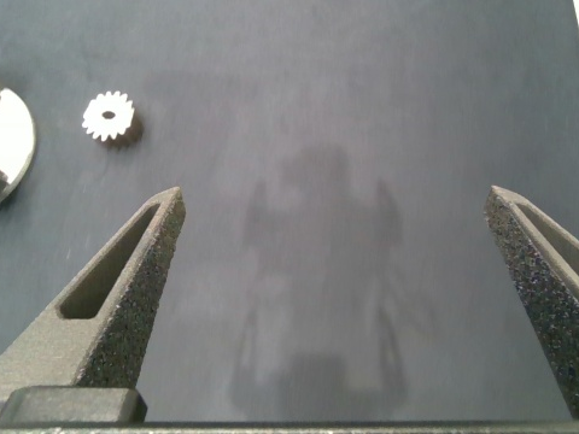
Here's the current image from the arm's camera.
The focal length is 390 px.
Q1. So how far away from us is the loose smaller gear at 110,118 in this picture?
(A) 55.5 cm
(B) 34.0 cm
A1. B

Q2. So how far away from us is the disc at 13,135 in this picture?
(A) 35.0 cm
(B) 57.4 cm
A2. A

Q3. Width of the loose smaller gear at 110,118 please.
(A) 4.2 cm
(B) 1.9 cm
(C) 2.8 cm
A3. A

